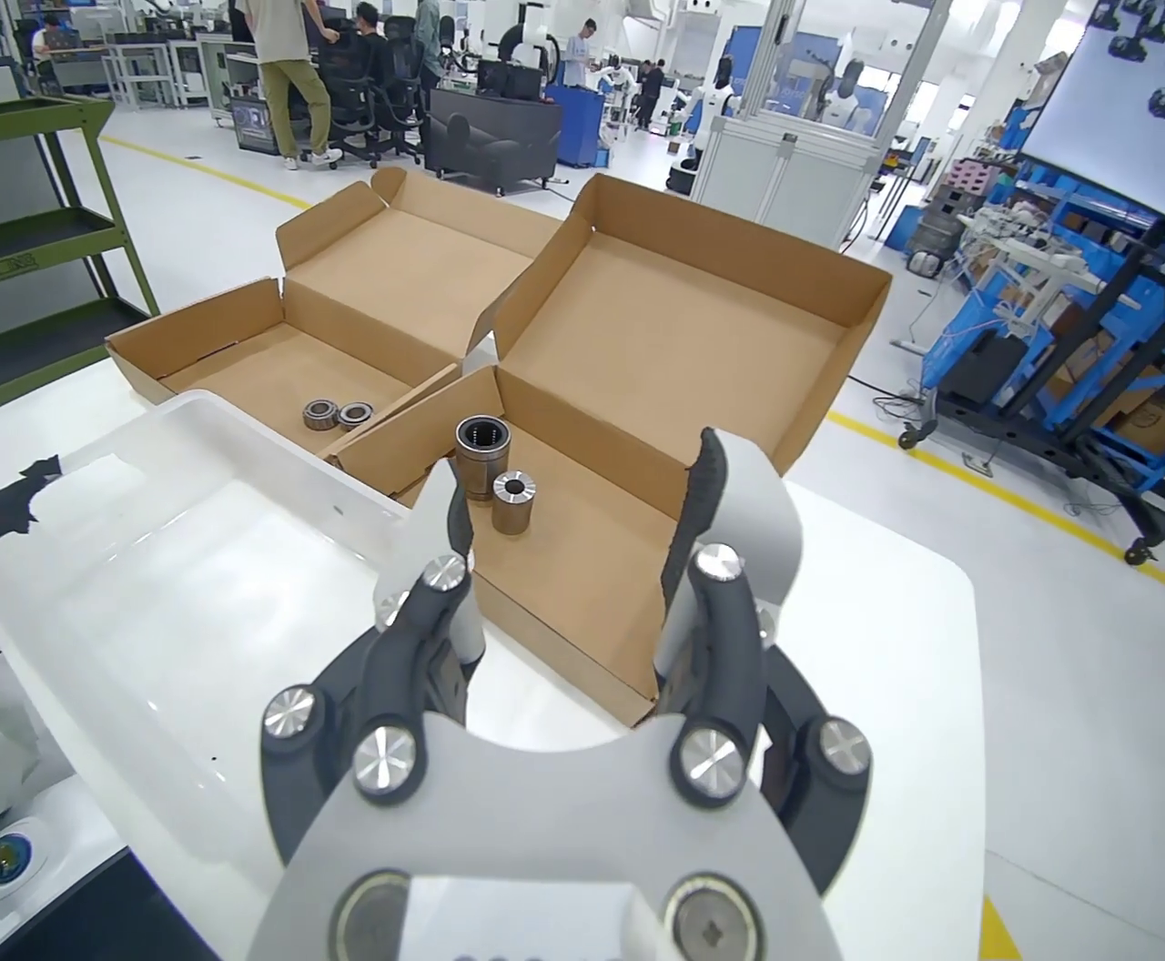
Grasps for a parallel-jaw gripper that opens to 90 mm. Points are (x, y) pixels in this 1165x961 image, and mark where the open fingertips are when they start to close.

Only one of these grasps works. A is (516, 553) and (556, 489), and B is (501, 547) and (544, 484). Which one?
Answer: B

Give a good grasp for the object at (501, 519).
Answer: [[482, 519], [542, 499]]

